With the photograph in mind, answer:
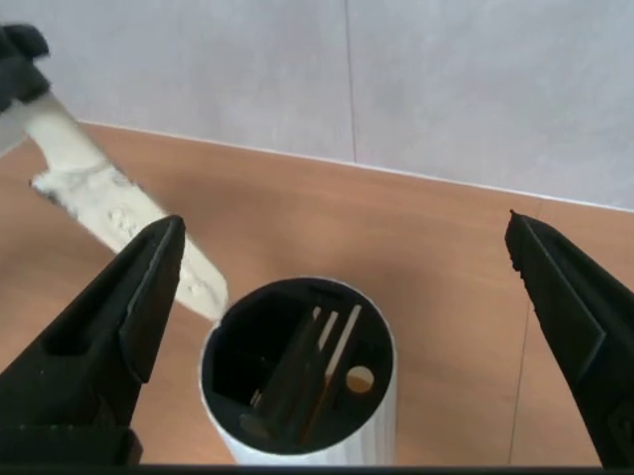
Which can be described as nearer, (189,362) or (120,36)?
(189,362)

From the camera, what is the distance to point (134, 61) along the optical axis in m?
0.77

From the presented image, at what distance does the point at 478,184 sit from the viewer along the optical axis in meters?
0.65

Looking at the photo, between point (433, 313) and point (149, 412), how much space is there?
34.7 cm

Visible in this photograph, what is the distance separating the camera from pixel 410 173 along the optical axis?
690mm

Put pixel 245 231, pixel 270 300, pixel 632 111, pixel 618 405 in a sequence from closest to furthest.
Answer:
pixel 618 405 < pixel 270 300 < pixel 632 111 < pixel 245 231

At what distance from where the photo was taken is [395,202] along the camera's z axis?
684 mm

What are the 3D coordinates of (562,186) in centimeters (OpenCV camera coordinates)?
(34.1, -7.1, 59.9)

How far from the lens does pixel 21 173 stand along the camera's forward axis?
92.9 centimetres

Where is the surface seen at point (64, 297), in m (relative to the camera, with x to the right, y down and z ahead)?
(-0.377, 0.090, 0.638)

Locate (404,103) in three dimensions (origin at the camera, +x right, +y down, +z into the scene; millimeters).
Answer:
(124, -190, 610)

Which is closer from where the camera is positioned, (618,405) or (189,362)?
(618,405)

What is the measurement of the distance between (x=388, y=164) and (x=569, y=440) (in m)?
0.44

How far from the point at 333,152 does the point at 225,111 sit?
0.21 metres

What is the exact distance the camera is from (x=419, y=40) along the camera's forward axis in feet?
1.78

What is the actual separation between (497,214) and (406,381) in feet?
0.98

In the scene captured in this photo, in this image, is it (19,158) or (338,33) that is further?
(19,158)

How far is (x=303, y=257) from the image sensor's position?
0.62 meters

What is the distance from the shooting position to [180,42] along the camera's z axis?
2.279 feet

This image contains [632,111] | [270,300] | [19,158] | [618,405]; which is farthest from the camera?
[19,158]

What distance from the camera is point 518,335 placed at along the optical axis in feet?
1.60

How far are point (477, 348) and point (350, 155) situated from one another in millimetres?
372

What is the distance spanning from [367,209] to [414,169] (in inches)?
3.80
